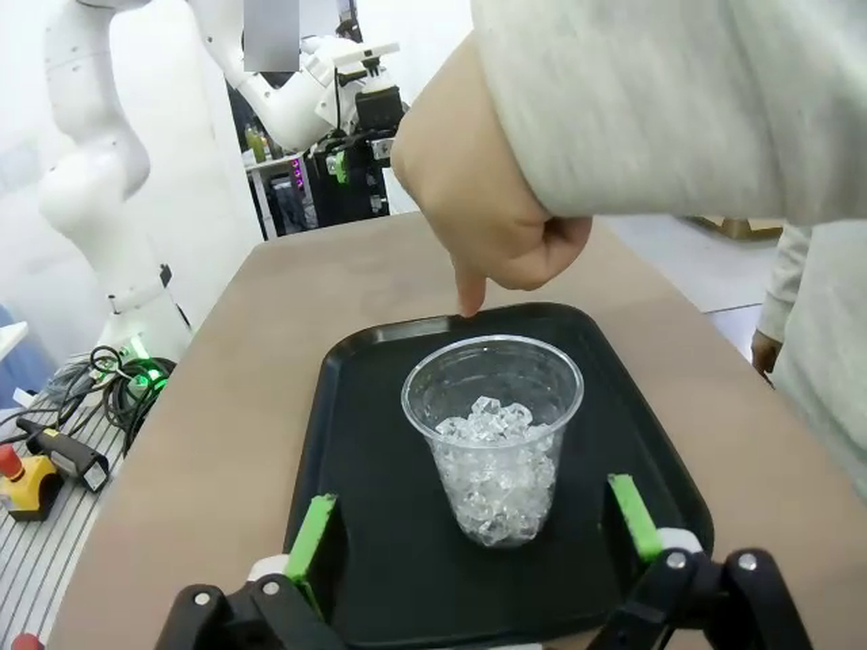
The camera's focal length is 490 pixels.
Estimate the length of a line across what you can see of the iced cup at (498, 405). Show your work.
Real size ≈ 11.0 cm
Opposite edges: (467, 340), (548, 509)
Size in pixels = √((548 − 467)² + (509 − 340)²) = 187 px
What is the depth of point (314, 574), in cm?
10.8
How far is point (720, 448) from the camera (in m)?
0.311
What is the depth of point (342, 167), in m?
0.432
